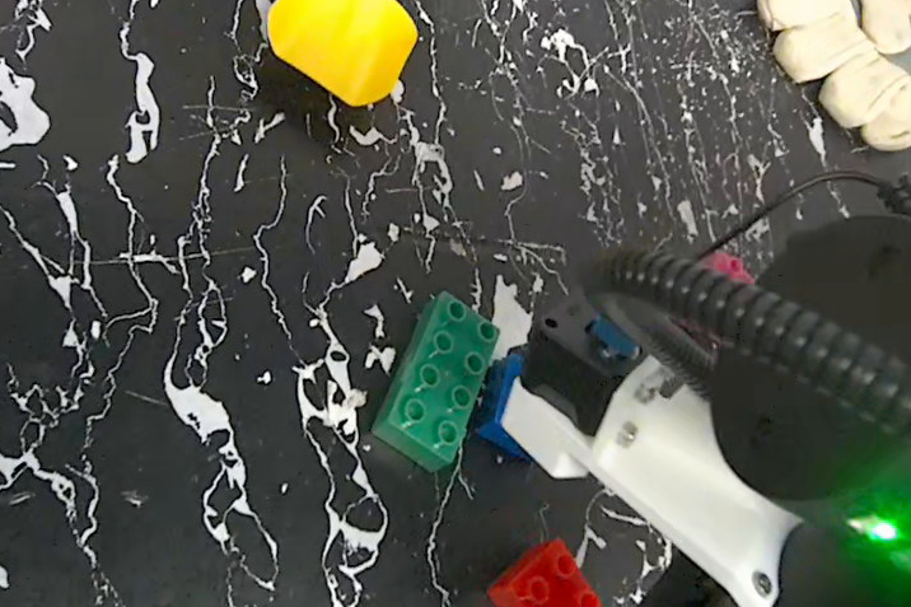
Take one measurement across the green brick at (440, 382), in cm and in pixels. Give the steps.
Actual size ≈ 6.6 cm
Endpoints: (407, 457), (473, 309)
Apparent size = √((473 - 407)² + (457 - 309)²) = 162 px
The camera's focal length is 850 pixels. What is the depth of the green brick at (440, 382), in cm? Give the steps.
Depth = focal length × actual size / apparent size = 850 × 6.6 / 162 = 34.6 cm
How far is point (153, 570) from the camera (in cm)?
30.2
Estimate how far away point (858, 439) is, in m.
0.140
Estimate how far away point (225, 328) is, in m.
0.348
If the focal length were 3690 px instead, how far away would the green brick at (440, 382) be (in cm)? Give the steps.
Depth = focal length × actual size / apparent size = 3690 × 6.6 / 162 = 150.3 cm
